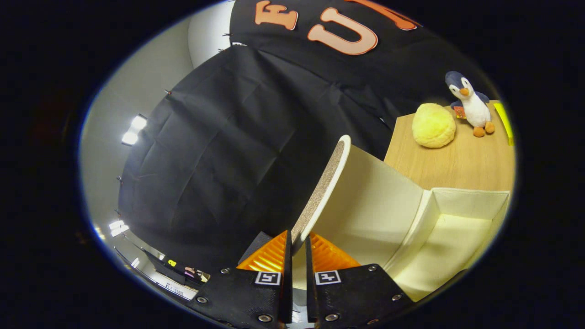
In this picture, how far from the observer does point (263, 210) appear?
2.802 ft

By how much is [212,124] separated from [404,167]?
99.7 cm

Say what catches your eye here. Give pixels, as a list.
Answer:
- round yellow plush (433, 124)
- storage box lid (325, 183)
- wooden tabletop (457, 160)
- penguin toy (470, 103)
- open cream storage box (457, 228)

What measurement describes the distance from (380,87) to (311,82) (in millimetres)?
406

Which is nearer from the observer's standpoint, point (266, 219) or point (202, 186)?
point (202, 186)

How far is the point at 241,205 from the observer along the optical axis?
82.0cm

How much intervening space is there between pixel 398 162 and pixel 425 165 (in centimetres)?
14.1

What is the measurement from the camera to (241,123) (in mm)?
789

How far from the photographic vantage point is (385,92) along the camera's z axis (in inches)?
24.79

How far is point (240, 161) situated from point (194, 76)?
0.878m

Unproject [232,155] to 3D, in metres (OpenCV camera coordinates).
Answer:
(-0.366, -0.097, 0.791)

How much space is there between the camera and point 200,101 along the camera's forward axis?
28.23 inches

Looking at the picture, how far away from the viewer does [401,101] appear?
617mm

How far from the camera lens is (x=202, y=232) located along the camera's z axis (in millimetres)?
742

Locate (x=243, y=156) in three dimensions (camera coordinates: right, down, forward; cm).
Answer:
(-30.1, -8.8, 80.7)

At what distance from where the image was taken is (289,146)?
0.846 metres
